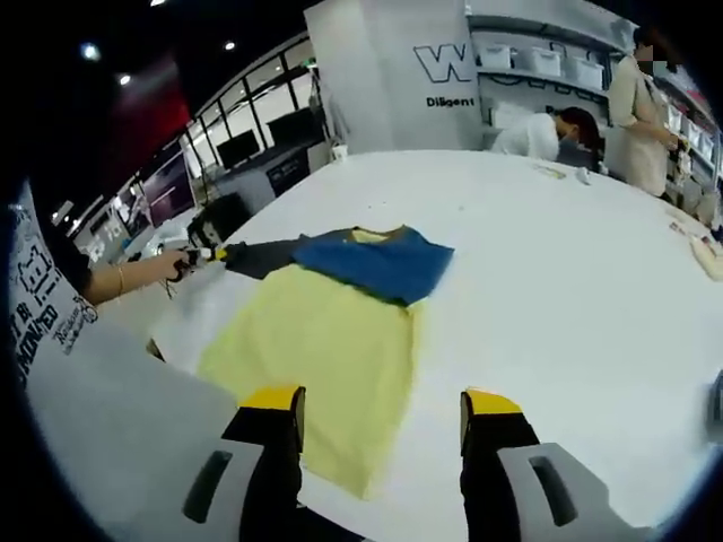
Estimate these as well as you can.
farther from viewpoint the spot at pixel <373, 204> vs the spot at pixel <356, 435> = The spot at pixel <373, 204>
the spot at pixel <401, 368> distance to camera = 10.2 inches
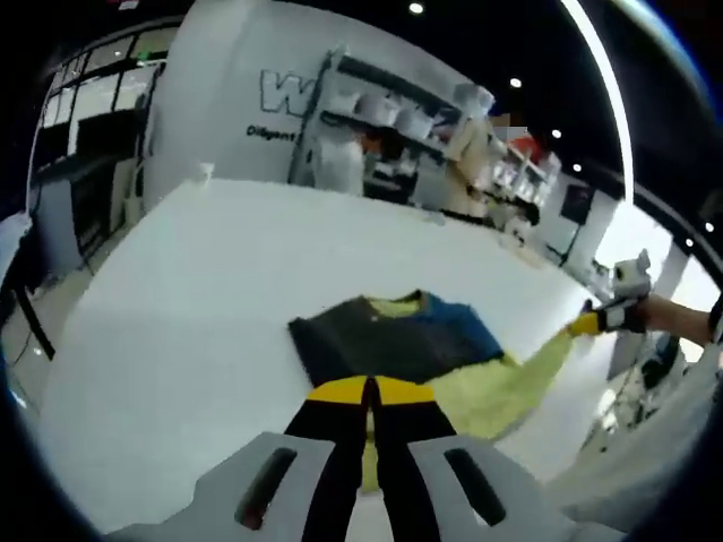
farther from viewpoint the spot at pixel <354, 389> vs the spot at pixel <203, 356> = The spot at pixel <203, 356>
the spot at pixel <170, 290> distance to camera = 9.6 inches
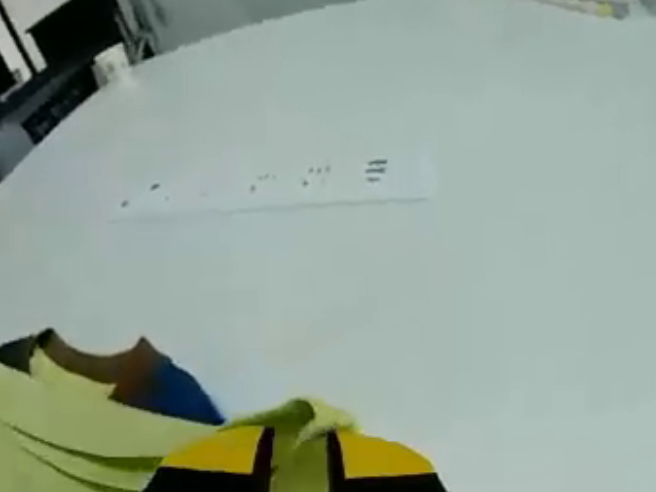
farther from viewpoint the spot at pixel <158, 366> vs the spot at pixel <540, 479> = The spot at pixel <158, 366>
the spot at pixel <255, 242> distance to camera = 10.3 inches
